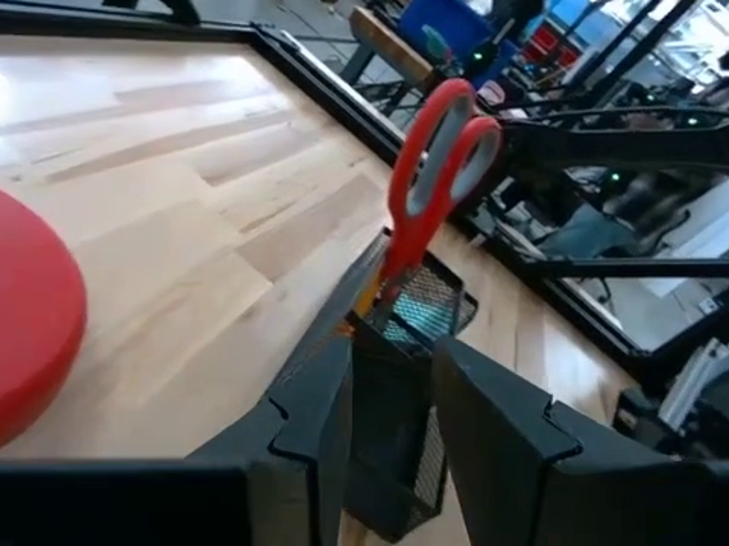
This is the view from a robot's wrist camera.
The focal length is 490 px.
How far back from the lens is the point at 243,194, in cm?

40.9

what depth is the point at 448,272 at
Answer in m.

0.299

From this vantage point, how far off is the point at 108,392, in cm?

22.4

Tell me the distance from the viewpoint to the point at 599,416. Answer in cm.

53.3

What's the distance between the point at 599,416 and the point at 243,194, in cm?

43.6

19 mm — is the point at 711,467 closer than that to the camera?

no

